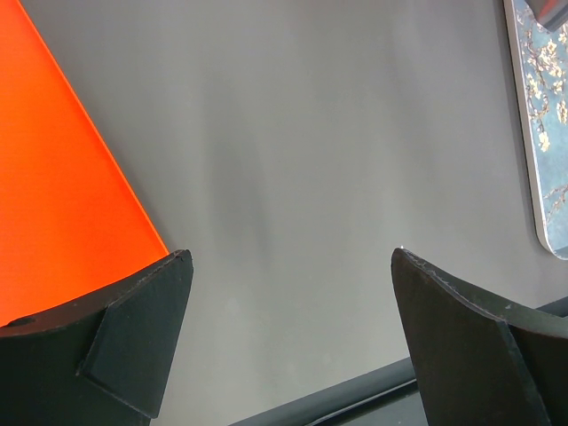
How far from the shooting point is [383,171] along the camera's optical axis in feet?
1.19

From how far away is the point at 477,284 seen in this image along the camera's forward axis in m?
0.41

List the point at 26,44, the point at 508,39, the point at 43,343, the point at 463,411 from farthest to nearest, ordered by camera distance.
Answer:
the point at 508,39 > the point at 26,44 > the point at 463,411 > the point at 43,343

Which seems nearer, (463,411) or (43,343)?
(43,343)

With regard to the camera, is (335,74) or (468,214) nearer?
(335,74)

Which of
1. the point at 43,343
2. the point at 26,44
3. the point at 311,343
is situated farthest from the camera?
the point at 311,343

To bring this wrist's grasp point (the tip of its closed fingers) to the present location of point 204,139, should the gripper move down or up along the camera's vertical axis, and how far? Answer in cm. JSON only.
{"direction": "up", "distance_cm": 8.2}

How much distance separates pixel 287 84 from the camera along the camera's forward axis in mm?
325

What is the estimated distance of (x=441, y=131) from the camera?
392 millimetres

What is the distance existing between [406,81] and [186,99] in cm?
23.4

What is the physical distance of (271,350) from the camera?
319mm

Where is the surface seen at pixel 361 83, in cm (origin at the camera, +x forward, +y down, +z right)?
(35.4, -13.3, 7.5)

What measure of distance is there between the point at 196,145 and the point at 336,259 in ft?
0.56

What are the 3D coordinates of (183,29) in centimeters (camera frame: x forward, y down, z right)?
(29.0, -15.5, -8.9)

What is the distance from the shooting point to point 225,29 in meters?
0.30

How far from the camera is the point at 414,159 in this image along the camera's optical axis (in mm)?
378

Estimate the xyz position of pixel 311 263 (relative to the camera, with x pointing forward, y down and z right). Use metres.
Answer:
(0.333, 0.048, 0.022)

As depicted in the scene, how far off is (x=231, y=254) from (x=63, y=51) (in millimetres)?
203

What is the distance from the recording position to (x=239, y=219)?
0.31m

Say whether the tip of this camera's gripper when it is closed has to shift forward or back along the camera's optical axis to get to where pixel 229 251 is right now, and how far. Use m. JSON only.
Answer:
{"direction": "forward", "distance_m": 0.155}

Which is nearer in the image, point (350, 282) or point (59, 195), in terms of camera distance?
point (59, 195)

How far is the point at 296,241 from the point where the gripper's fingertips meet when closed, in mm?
179

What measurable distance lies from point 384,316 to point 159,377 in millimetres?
294

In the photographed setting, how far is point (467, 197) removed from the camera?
0.41 metres

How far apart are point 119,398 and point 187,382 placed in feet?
0.75

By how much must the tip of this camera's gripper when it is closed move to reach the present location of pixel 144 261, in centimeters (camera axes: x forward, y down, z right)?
(12.5, 1.9, -11.6)

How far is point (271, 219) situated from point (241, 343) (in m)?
0.11
